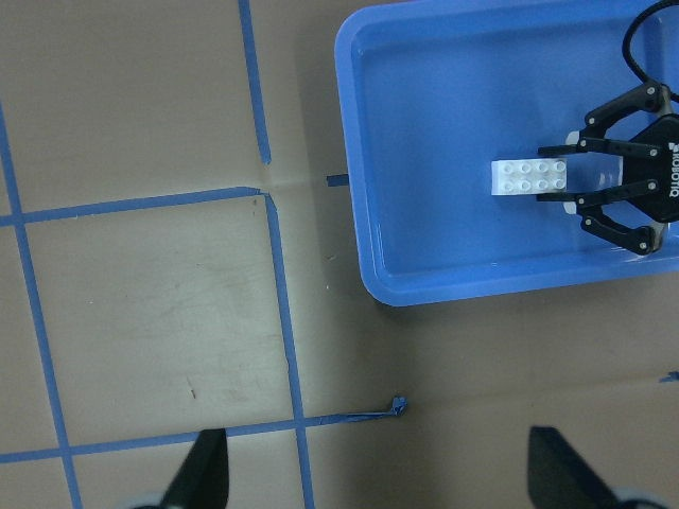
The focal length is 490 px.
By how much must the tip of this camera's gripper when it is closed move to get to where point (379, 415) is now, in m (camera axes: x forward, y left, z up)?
(0.344, -0.025, -0.105)

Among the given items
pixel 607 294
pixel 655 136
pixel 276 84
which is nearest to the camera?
pixel 655 136

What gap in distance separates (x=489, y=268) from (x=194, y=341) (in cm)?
30.0

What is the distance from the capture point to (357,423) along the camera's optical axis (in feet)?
1.659

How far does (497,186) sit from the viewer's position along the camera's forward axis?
46.0cm

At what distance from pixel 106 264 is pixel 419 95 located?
1.116 feet

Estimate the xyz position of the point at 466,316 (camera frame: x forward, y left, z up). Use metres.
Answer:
(0.493, -0.124, -0.060)

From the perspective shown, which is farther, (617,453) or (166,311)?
(617,453)

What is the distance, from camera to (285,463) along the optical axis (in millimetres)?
509

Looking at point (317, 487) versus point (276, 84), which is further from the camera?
point (317, 487)

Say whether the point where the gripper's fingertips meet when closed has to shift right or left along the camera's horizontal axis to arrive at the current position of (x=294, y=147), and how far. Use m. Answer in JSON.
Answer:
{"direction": "left", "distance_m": 0.058}

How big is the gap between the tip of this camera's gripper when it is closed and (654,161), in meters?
0.337

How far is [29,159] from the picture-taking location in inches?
18.14

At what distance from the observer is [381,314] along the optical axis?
0.491 m

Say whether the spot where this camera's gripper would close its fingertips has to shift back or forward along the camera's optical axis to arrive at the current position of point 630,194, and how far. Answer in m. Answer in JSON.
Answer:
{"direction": "forward", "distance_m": 0.219}

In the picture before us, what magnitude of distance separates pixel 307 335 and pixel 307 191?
0.143 meters

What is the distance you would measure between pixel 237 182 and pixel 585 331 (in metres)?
0.377

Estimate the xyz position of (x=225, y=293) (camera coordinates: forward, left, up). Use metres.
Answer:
(0.484, 0.115, -0.036)

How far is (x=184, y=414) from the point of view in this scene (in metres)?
0.499

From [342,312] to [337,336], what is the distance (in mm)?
25

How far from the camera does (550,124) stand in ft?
1.537

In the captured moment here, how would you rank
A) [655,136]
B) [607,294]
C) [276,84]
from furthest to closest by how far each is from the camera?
[607,294], [276,84], [655,136]

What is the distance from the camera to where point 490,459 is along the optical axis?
1.690 feet

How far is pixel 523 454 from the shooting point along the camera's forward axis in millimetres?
515

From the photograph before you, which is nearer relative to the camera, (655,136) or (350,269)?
(655,136)

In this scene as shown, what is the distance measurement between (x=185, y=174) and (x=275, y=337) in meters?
0.181

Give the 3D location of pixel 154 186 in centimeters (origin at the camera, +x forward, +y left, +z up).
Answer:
(46.8, 17.8, 6.7)
